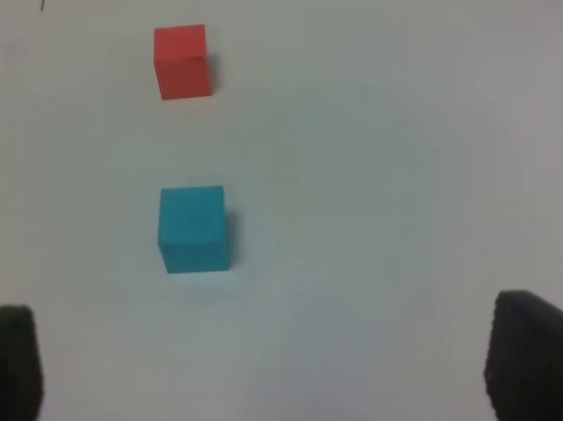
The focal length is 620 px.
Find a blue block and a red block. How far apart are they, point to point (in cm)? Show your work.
Blue block: at (195, 226), depth ~ 36.7 cm
Red block: at (182, 61), depth ~ 45.2 cm
Difference across the image ~ 11.5 cm
Depth difference = 45.2 - 36.7 = 8.5 cm
Straight-line distance = sqrt(difference across the image**2 + depth difference**2) = sqrt(11.5**2 + 8.5**2) = 14.3 cm
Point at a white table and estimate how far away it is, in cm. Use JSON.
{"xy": [378, 165], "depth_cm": 42.6}
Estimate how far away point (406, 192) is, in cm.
41.0
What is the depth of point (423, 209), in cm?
40.1
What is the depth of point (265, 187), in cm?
42.4
